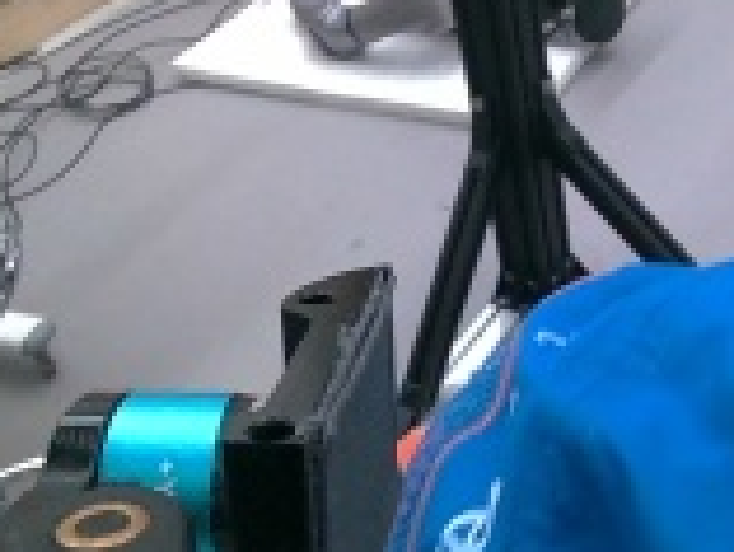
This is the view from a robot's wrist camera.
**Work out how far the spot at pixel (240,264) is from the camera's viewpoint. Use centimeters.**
173.3

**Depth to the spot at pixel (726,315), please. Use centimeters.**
17.7

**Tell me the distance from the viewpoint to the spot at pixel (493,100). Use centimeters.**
125.5

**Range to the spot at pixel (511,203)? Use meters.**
1.332

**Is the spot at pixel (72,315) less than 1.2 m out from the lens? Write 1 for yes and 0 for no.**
0

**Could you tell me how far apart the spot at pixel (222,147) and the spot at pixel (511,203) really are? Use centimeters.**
85.9

